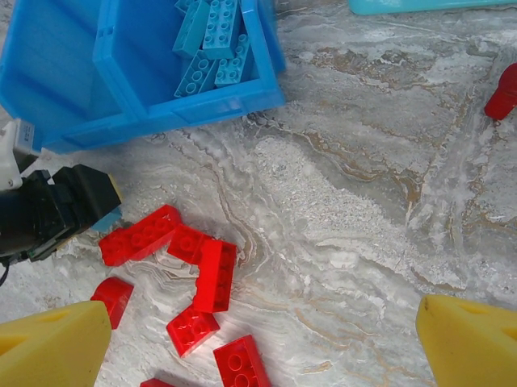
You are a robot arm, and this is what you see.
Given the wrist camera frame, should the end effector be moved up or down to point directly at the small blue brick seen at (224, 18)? up
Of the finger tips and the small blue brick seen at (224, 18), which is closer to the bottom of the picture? the finger tips
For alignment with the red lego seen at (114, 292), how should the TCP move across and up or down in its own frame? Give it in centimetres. 15.4 left, then 16.3 down
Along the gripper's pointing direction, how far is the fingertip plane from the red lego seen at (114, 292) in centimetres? 18.6
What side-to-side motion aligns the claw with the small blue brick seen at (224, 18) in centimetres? 3.8 left
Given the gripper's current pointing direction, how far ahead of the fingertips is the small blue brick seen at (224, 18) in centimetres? 32.1
